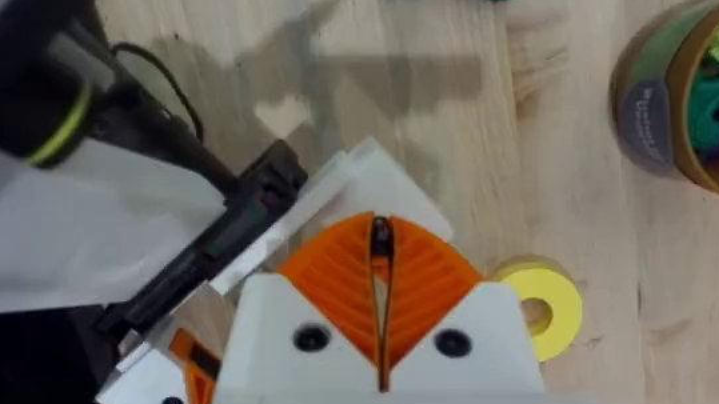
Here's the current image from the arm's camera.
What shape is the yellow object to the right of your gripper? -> A ring
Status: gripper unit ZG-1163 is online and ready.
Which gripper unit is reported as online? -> The gripper unit reported as online is ZG-1163.
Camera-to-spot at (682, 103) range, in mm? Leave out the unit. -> 285
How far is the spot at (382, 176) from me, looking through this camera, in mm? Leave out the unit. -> 200
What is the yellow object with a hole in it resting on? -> The wooden surface
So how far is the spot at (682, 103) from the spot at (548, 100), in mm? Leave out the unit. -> 106
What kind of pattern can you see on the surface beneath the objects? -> Light wood grain
